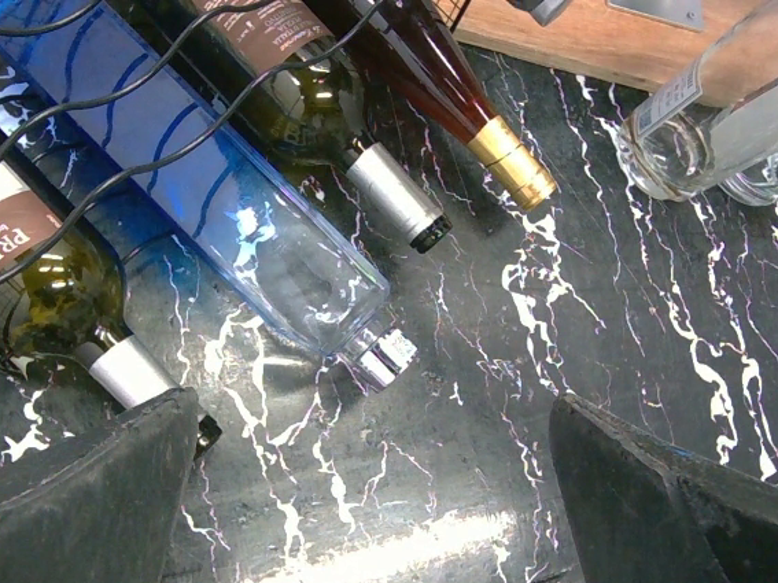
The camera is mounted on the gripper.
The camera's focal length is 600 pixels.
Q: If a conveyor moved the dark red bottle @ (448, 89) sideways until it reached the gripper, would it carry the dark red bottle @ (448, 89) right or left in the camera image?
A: left
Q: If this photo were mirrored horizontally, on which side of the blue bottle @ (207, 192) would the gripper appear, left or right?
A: left
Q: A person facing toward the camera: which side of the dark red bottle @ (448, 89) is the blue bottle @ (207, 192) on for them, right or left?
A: right
